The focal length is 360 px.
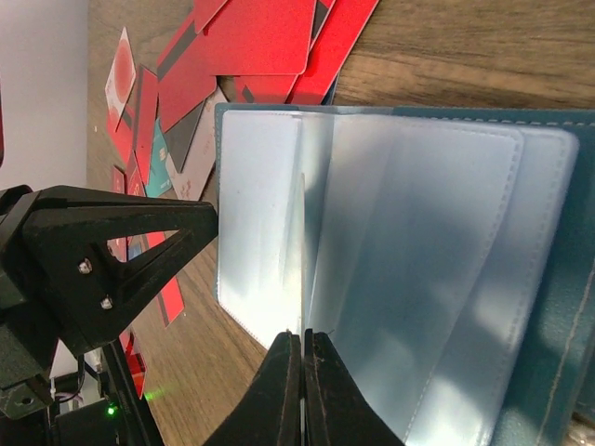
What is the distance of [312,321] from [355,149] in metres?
0.06

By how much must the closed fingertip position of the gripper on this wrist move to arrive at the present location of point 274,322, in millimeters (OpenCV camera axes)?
(-10, 6, 50)

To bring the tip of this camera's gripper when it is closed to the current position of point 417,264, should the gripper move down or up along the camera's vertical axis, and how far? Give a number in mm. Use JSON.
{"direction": "up", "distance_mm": 24}

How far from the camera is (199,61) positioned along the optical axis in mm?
203

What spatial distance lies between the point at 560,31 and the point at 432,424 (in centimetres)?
9.8

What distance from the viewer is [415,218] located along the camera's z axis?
9.1 centimetres

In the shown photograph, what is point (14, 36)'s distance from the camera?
43.9 centimetres

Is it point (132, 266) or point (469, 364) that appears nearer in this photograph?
point (469, 364)

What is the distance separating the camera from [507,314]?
78 mm

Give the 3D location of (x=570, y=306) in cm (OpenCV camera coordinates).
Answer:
(5.7, 1.7, 7.5)

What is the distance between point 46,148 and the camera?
1.681 ft

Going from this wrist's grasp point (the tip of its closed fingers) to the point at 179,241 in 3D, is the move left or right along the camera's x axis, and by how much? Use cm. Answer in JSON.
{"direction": "left", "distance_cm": 6.0}

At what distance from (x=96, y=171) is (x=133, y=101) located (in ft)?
0.59

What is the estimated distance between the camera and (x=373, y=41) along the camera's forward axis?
114mm

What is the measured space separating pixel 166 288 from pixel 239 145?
6.64 inches

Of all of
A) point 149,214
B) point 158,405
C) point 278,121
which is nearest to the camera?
point 278,121

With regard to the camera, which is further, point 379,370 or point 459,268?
point 379,370

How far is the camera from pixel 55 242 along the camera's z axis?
142 millimetres

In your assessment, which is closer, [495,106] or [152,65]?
[495,106]

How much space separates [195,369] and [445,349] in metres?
0.20

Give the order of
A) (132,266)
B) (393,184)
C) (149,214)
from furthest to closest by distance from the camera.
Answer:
(132,266) > (149,214) > (393,184)

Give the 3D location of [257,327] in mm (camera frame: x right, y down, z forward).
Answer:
(-17, 45, 156)

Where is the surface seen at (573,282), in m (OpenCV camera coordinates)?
(0.057, 0.012, 0.073)

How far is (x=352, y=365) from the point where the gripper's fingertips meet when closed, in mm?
27

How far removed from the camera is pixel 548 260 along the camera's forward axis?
7.5 cm

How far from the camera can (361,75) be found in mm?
119

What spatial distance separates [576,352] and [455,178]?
4.4cm
